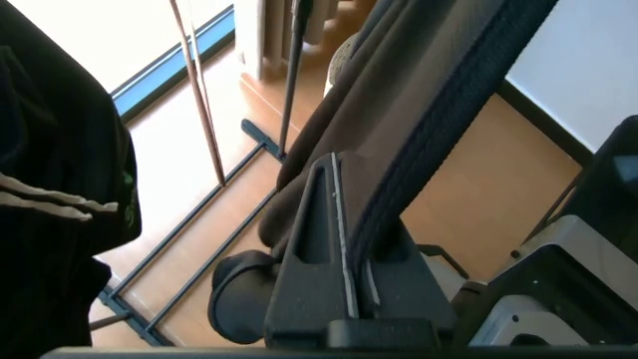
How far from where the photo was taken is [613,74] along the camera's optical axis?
1.112 metres

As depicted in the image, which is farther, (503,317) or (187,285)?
(187,285)

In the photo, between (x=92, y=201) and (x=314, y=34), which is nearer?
(x=92, y=201)

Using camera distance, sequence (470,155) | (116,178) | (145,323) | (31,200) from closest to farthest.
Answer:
(31,200), (116,178), (145,323), (470,155)

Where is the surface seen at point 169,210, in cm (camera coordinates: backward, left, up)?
(-112.8, 50.5, -10.8)

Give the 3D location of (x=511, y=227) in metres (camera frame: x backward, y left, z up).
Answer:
(-1.280, -0.781, -0.190)

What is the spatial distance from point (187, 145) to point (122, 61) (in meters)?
0.407

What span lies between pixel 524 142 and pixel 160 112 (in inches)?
59.24

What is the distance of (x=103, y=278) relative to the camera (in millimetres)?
487

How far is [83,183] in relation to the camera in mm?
380

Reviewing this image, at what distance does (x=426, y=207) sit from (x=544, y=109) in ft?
2.265

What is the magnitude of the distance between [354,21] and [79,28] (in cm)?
105.9

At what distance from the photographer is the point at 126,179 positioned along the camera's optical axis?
1.668 ft

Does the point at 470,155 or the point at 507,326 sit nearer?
the point at 507,326

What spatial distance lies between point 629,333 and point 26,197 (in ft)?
2.063

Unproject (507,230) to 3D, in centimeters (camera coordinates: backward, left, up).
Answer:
(-127.3, -76.1, -20.1)

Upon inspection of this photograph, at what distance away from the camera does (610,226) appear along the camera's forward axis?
395 millimetres

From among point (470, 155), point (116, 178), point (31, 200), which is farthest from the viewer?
point (470, 155)

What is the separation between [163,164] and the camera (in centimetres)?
117.0

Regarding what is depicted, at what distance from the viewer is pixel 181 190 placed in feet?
3.779

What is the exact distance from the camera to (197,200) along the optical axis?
1.148 metres

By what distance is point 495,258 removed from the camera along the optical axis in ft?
4.055

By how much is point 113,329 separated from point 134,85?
84.3cm
